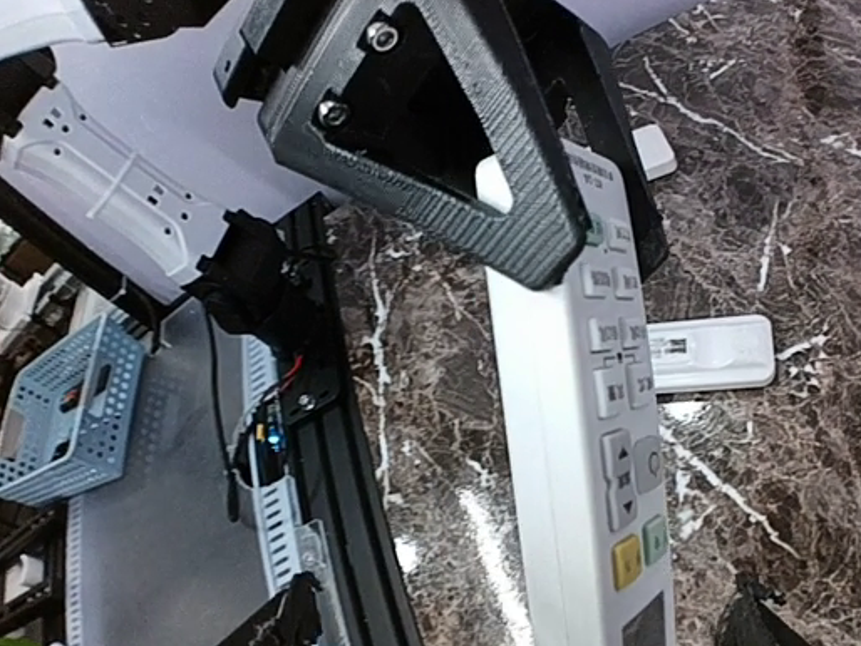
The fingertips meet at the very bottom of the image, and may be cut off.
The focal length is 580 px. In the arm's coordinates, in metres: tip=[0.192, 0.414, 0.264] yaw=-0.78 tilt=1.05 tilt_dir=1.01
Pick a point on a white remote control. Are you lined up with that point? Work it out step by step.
White remote control: pixel (572, 342)
Spot straight below the gripper: (546, 631)
Offset right in the image ~ 0.017 m
Offset up in the image ~ 0.049 m
Image right, in the arm's axes = (cos(yaw), sin(yaw)) = (cos(-0.78), sin(-0.78)) = (0.711, -0.703)
Image up, in the arm's axes = (-sin(yaw), cos(yaw)) = (0.703, 0.711)
Move = offset right * image right + offset up * image up = 0.017 * (0.711, -0.703) + 0.049 * (0.703, 0.711) = (0.047, 0.023) m
New position = tip + move = (0.192, 0.414) + (0.047, 0.023) = (0.239, 0.437) m
Length of the move = sqrt(0.047**2 + 0.023**2) = 0.052 m
Lined up (within 0.02 m)? 0.052 >= 0.02, so no
